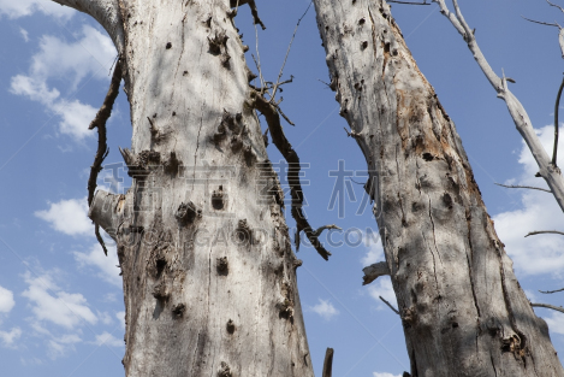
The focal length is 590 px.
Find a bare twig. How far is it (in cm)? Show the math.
Position in the image: (102, 139)
Endpoints: (105, 252), (119, 57)
Span in pixels = sqrt((119 - 105)^2 + (252 - 57)^2) = 196 px
True span: about 75.0 cm
Distance = focal length * true span / span in pixels = 590 * 75.0 / 196 = 225.8 cm
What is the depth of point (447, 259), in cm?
139.1
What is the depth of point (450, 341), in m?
1.303
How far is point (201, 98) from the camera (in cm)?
137.8
